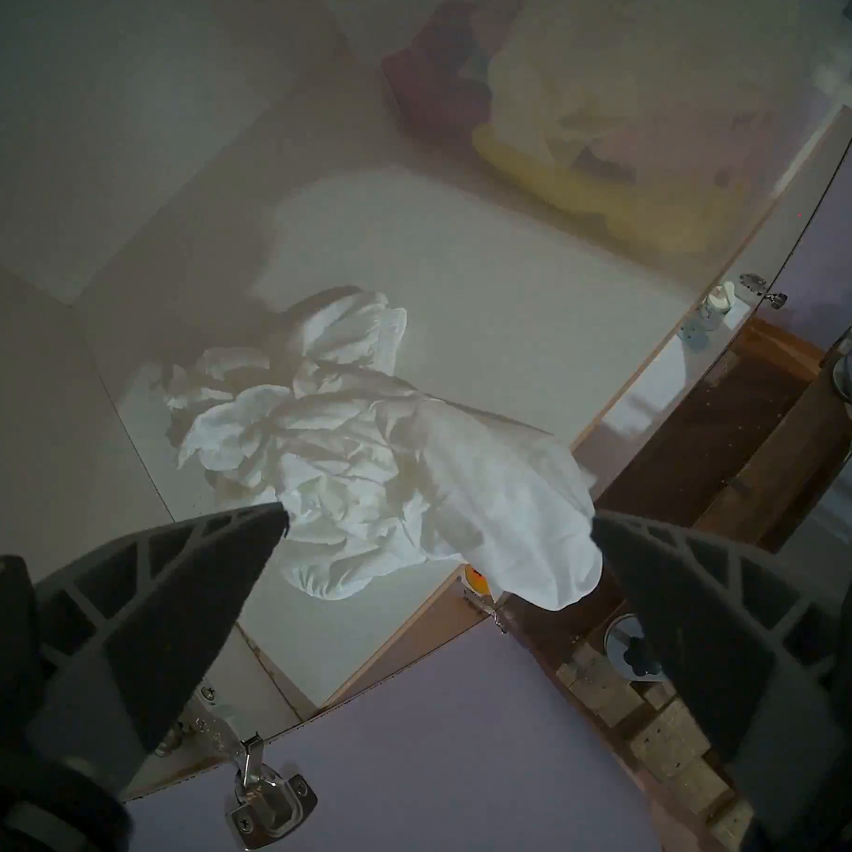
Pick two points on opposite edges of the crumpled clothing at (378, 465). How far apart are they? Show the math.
Physical size ≈ 14.8 cm
Endpoints: (285, 577), (436, 398)
Apparent size = √((436 - 285)² + (577 - 398)²) = 234 px
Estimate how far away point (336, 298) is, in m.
0.377
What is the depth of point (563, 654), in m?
0.789
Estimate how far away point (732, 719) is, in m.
0.059
